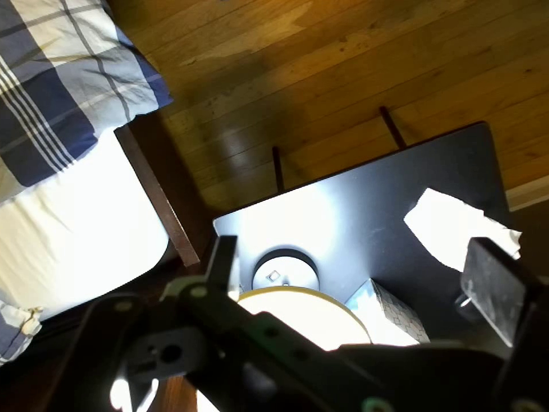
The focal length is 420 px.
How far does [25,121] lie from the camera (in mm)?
715

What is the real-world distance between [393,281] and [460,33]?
839mm

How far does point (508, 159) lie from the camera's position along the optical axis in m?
1.34

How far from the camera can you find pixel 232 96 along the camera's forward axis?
131.5 cm

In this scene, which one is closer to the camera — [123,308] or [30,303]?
[123,308]

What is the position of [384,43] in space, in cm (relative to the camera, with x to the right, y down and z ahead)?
(32.2, -47.7, 123.5)

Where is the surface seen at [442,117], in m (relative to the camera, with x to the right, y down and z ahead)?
(0.523, -0.275, 1.311)

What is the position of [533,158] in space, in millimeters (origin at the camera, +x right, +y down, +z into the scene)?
(814, -148, 1328)

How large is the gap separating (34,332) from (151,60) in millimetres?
833

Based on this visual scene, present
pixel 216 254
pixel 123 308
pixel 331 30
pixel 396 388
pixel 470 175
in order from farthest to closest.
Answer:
1. pixel 331 30
2. pixel 470 175
3. pixel 216 254
4. pixel 123 308
5. pixel 396 388

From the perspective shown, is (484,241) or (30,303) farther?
(30,303)

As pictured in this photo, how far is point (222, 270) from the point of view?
0.13 m

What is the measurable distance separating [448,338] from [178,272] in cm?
59.1

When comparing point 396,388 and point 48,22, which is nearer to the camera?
point 396,388

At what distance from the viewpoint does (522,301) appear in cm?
12.5

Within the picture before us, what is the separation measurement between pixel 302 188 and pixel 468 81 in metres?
0.85

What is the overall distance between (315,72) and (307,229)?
0.71m

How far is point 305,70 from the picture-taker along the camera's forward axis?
1275mm

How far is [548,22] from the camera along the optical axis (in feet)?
3.91

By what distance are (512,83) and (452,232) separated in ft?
2.57

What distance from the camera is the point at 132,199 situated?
86.9cm

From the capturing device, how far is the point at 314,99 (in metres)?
1.31

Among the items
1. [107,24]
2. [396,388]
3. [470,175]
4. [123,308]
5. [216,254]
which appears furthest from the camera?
[107,24]
